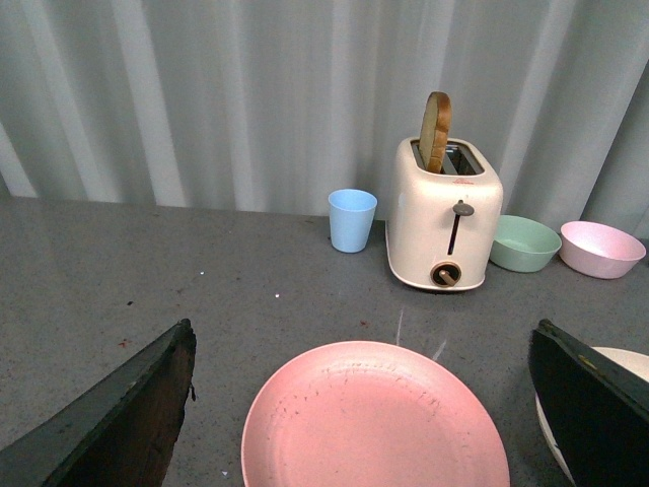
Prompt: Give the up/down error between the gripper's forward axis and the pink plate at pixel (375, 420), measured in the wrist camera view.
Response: Down 27.5 centimeters.

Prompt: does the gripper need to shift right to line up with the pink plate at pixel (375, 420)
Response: Yes.

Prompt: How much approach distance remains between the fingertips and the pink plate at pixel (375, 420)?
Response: Roughly 18.3 centimeters.

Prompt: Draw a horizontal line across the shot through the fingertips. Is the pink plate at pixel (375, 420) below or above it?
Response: Below.

